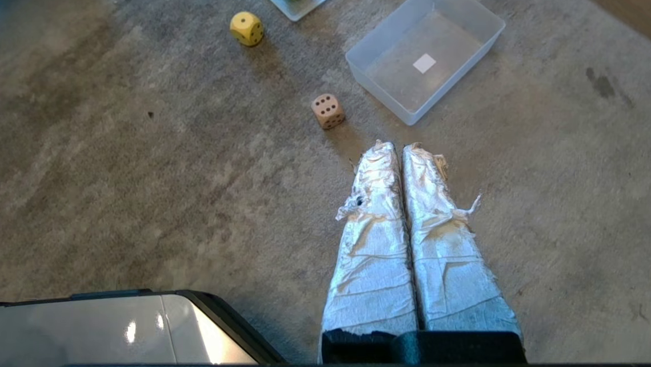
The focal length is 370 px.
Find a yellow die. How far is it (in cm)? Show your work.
Pixel: (247, 29)
Edge pixels: (237, 39), (258, 18)
Span in the image = sqrt((258 - 237)^2 + (39 - 18)^2) = 30 px
Real span ≈ 6.1 cm
Depth = focal length * real span / span in the image = 370 * 6.1 / 30 = 75.2 cm
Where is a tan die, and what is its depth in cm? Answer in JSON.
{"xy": [328, 110], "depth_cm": 68.0}
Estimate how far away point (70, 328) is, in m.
0.399
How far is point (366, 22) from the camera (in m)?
0.790
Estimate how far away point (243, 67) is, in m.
0.771
